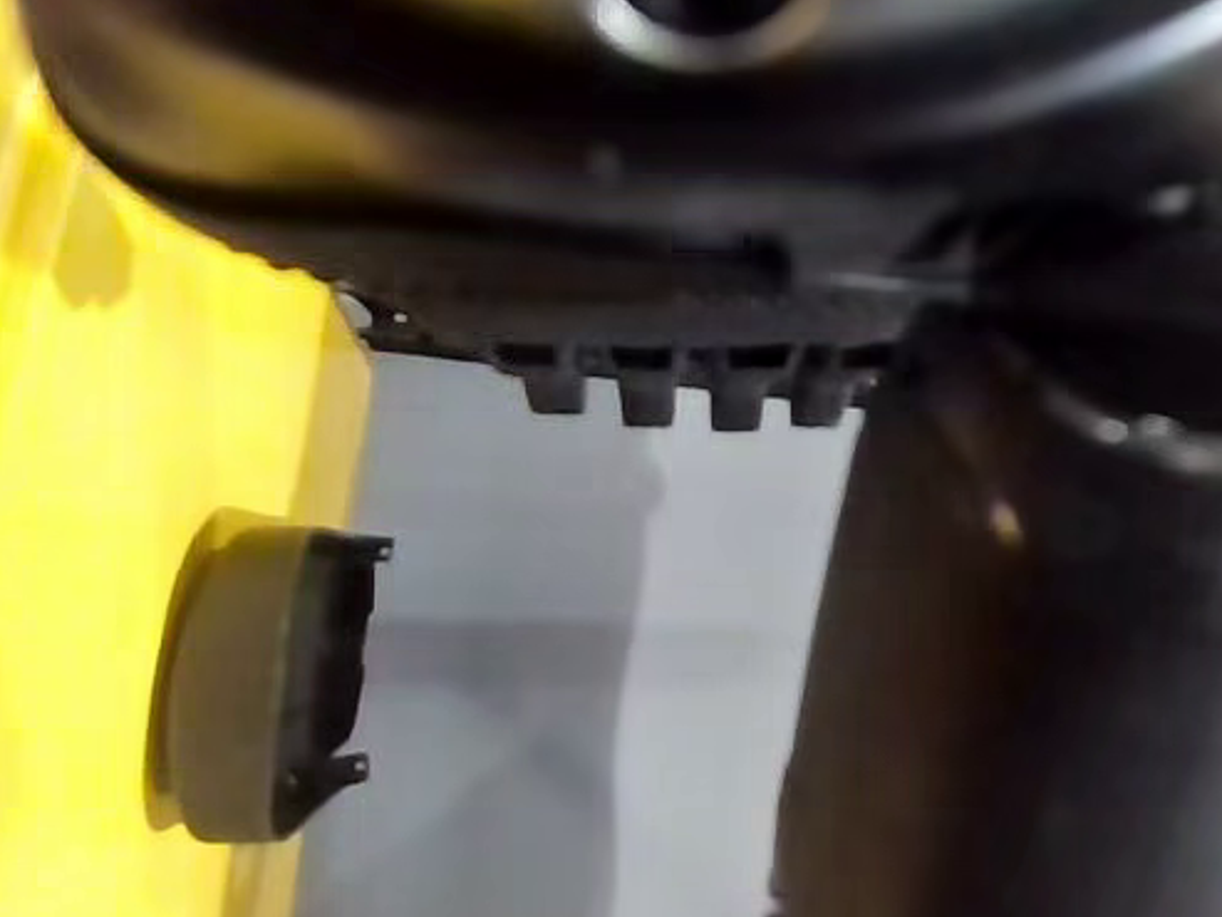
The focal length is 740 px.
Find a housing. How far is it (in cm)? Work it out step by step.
Location: (254, 675)
Opposite edges: (246, 845), (283, 525)
Size in pixels = √((283 - 246)² + (845 - 525)²) = 322 px
Actual size ≈ 13.1 cm
Distance from the camera = focal length × actual size / size in pixels = 740 × 13.1 / 322 = 30.1 cm
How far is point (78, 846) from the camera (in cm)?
22.9
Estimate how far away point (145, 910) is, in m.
0.280
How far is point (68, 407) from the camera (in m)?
0.207
